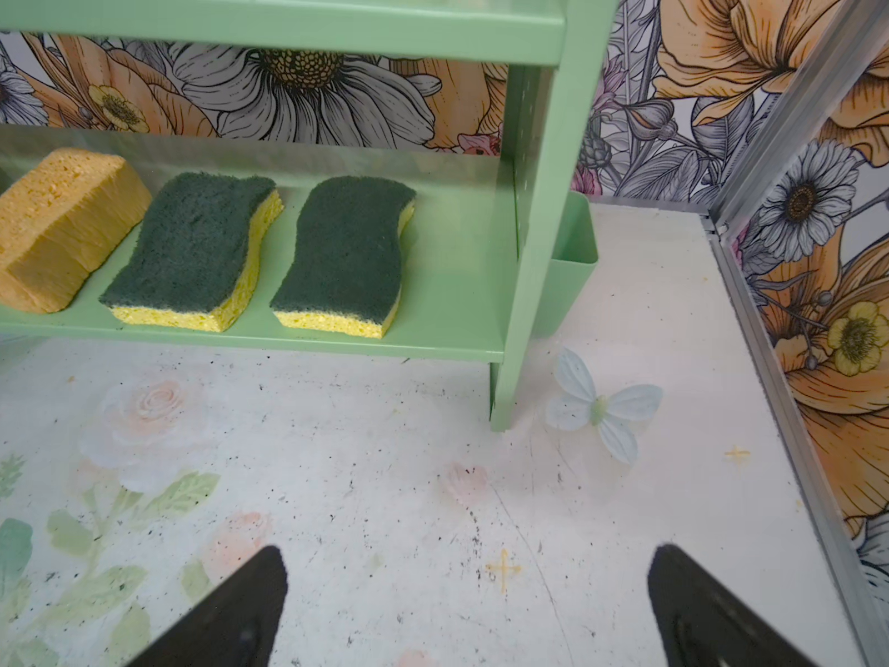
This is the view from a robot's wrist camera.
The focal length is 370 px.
At its longest, the sponge at pixel (186, 279) measures roughly 10.8 centimetres.
The physical width of the sponge at pixel (186, 279) comes out to 7.7 centimetres.
Between the shelf leg at pixel (550, 130) and the sponge at pixel (186, 279), the one lying at greater depth is the sponge.
From the shelf leg at pixel (550, 130) to the sponge at pixel (186, 279) it is 21.1 centimetres.
